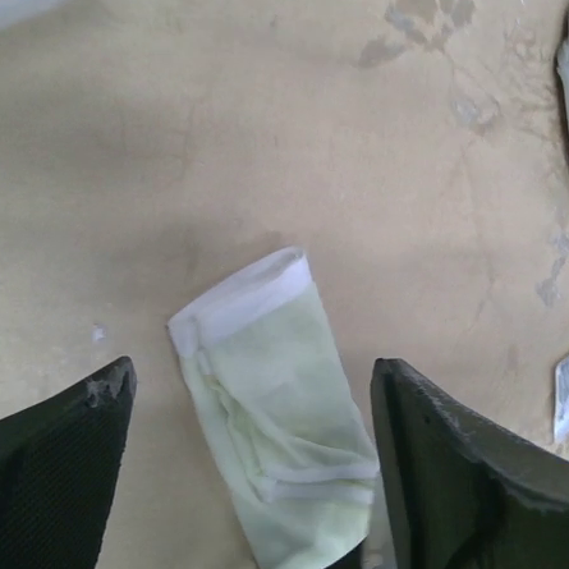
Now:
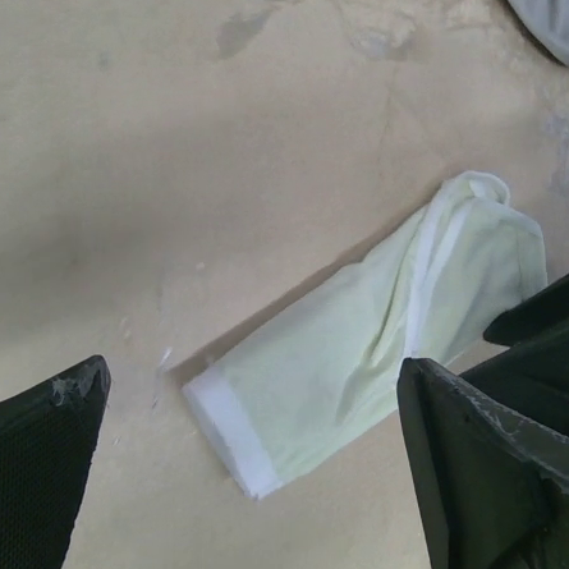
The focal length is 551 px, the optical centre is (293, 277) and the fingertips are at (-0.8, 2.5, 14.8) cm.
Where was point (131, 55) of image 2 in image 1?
[296, 28]
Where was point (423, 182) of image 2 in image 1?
[456, 241]
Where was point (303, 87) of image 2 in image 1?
[404, 122]
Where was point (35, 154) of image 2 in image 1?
[190, 71]
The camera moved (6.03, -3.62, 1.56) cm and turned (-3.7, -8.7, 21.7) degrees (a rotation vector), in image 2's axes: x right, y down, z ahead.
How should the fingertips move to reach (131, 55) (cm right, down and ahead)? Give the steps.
Match in image 1: (296, 28)
Lens distortion: small
With the camera's turn undone = (296, 28) rotated by (3.7, 8.7, -21.7) degrees = (277, -14)
Shift in x = 277 - 131 = 146 px
Pixels from centre = 277 - 293 = -16 px
Depth = (focal length * move right - pixels from centre * move ahead) / shift = (551 * 6.03 - (-16) * 1.56) / 146 = (3322.53 - (-24.96)) / 146 = 3347.49 / 146 = 22.9 cm
Right of the camera = (x - centre x) * depth / focal length = (131 - 293) * 22.9 / 551 = -6.7 cm
Down from the camera = (y - centre y) * depth / focal length = (55 - 277) * 22.9 / 551 = -9.2 cm
From the fingertips = (right, down, depth) - fingertips = (-6.7, -9.2, 22.9) - (-0.8, 2.5, 14.8) = (-5.9, -11.7, 8.1) cm
Is that point where the fingertips would close? no
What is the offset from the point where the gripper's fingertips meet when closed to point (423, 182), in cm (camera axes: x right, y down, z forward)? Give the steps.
Match in image 1: (456, 241)
Lens distortion: small
With the camera's turn undone = (456, 241) rotated by (3.7, 8.7, -21.7) degrees = (518, 125)
Shift in x = 518 - 423 = 95 px
Pixels from centre = 518 - 293 = 225 px
Depth = (focal length * move right - pixels from centre * move ahead) / shift = (551 * 6.03 - 225 * 1.56) / 95 = (3322.53 - 351) / 95 = 2971.53 / 95 = 31.3 cm
Right of the camera = (x - centre x) * depth / focal length = (423 - 293) * 31.3 / 551 = 7.4 cm
Down from the camera = (y - centre y) * depth / focal length = (182 - 277) * 31.3 / 551 = -5.4 cm
From the fingertips = (right, down, depth) - fingertips = (7.4, -5.4, 31.3) - (-0.8, 2.5, 14.8) = (8.2, -7.9, 16.5) cm
Is that point where the fingertips would close? no
